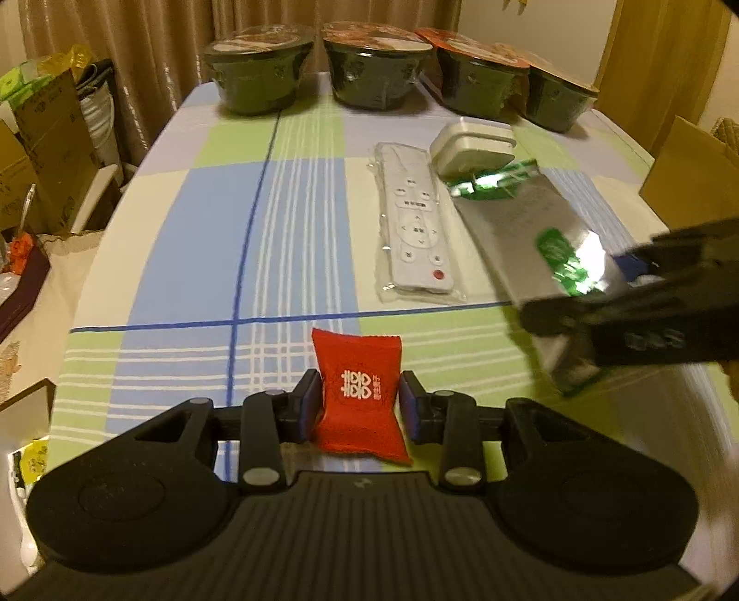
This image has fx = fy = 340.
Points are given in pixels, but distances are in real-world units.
[request] How far off is point (303, 60) from point (169, 104)? Roughly is fine. Don't use digits.
[reply] One thousand one hundred eleven millimetres.
[request] Which object lies further away from the lens, point (649, 379) or point (303, 60)?
[reply] Point (303, 60).
[request] What is the depth value of point (169, 104)? Roughly is fine. Don't use digits.
[reply] One thousand forty-three millimetres.
